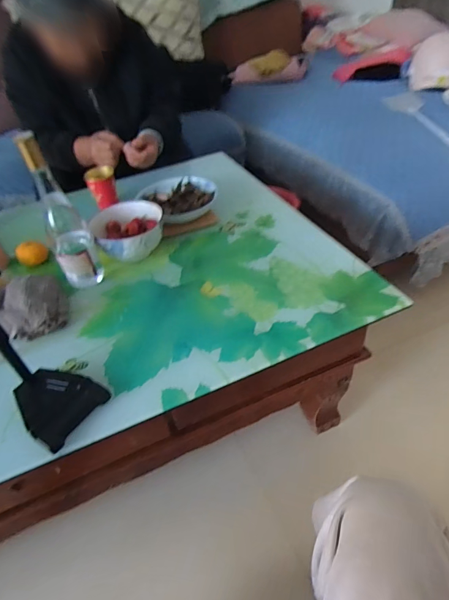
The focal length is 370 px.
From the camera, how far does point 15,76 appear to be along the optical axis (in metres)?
1.043

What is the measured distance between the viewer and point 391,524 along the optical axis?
36.8 centimetres

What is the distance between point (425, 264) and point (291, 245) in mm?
613

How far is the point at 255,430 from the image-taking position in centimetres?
97.4

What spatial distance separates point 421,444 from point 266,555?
0.527m

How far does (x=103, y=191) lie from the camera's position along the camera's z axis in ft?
3.058

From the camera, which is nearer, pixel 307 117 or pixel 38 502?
pixel 38 502

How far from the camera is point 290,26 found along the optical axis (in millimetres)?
2147

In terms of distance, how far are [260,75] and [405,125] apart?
89.3cm

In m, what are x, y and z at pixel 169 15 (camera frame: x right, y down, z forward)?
(-0.249, -1.286, 1.769)

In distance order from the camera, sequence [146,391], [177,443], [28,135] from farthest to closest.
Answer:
[177,443] → [28,135] → [146,391]

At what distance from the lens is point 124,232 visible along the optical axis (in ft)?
2.537

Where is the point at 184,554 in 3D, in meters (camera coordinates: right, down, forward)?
(-0.089, 0.572, 0.811)

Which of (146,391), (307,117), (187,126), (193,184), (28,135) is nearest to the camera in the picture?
(146,391)

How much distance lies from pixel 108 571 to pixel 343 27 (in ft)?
8.125

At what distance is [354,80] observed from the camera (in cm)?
160.4

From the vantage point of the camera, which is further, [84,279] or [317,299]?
[84,279]

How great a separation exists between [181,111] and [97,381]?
3.390 ft

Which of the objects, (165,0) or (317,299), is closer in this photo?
(317,299)

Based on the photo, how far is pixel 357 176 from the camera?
1123 mm

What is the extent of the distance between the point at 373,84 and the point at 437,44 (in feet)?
0.776

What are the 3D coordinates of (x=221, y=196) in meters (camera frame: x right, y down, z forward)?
(-0.007, -0.254, 0.939)

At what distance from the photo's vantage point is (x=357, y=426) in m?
1.036
